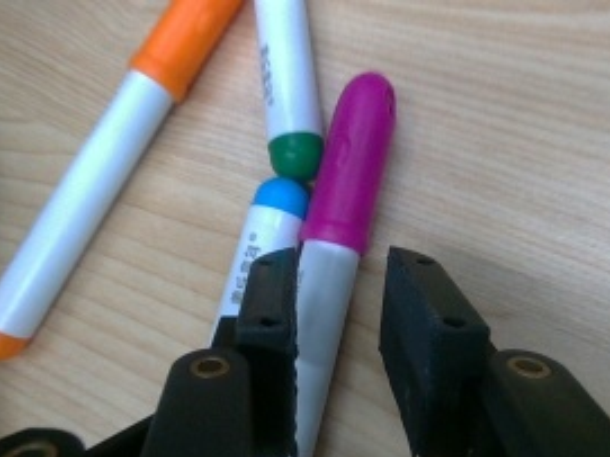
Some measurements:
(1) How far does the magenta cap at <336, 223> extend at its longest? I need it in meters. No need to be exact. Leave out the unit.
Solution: 0.05
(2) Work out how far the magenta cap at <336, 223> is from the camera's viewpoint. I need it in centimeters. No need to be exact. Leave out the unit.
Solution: 12
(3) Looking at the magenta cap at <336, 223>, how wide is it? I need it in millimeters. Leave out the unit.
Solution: 15
